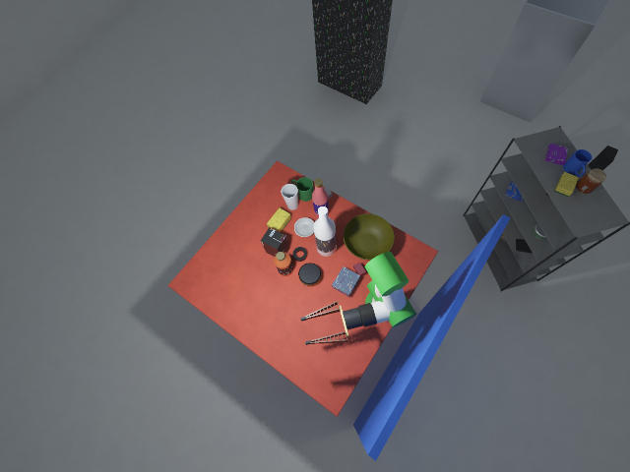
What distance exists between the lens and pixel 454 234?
2309 millimetres

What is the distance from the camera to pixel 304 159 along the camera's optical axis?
2.631m

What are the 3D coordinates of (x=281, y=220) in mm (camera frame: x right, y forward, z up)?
(-135, 1439, 60)

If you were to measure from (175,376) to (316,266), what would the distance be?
1267 mm

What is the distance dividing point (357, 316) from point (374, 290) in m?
0.116

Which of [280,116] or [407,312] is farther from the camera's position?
[280,116]

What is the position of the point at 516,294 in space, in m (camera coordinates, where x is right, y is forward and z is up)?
(1.178, 2.125, -0.343)

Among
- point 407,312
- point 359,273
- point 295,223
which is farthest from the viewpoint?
point 295,223

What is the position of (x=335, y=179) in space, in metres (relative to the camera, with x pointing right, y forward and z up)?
(0.141, 2.543, 0.396)

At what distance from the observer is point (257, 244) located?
144.8 centimetres

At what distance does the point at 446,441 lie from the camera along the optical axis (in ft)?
6.046

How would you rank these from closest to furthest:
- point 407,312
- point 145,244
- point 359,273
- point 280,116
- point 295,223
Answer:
point 407,312 < point 359,273 < point 295,223 < point 145,244 < point 280,116

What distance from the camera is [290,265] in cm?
132.5

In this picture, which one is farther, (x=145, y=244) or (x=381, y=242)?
(x=145, y=244)

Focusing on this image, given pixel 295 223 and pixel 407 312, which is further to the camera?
pixel 295 223

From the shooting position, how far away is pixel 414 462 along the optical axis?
1813 millimetres

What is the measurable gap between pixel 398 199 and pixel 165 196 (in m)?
1.625

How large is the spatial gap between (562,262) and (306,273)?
4.631ft

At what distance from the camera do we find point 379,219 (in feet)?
4.598

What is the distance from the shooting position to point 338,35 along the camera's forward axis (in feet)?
8.007

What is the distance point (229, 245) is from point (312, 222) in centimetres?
34.3

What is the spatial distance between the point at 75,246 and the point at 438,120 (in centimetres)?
271.6

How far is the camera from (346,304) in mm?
1323
